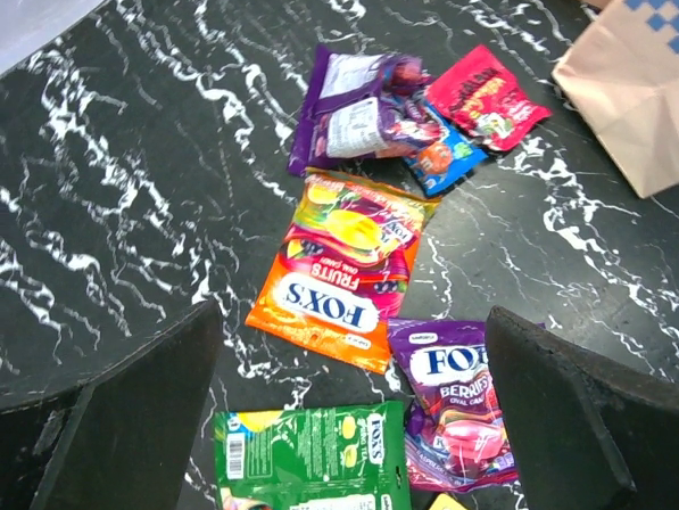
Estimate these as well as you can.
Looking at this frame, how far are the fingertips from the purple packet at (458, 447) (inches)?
Approx. 10.9 inches.
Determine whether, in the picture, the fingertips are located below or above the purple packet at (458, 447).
Above.
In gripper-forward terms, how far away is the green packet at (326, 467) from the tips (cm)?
Approx. 2.7 centimetres.
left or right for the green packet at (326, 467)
Left.
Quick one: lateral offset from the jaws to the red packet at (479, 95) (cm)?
Right by 12.3 centimetres.
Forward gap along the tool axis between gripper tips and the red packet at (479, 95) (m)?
Approx. 0.328 metres.
